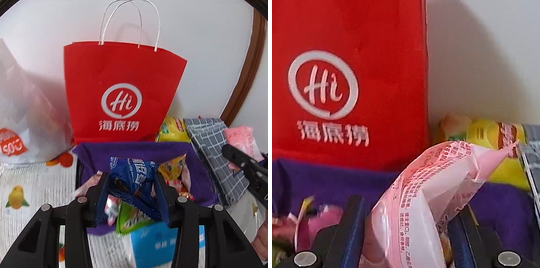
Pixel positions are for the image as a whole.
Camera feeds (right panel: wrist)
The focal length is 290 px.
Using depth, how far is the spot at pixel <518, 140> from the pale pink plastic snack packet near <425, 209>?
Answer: Around 34.0 centimetres.
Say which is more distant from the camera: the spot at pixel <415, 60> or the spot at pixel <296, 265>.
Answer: The spot at pixel <415, 60>.
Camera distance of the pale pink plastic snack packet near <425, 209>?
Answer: Around 8.7 centimetres.
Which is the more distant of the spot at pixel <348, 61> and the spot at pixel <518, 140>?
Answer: The spot at pixel <518, 140>.
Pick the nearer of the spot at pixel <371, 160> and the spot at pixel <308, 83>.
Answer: The spot at pixel <308, 83>.
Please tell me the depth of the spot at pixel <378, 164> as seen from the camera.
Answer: Around 36.8 centimetres.
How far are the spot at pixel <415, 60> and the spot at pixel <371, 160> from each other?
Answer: Around 14.8 centimetres.
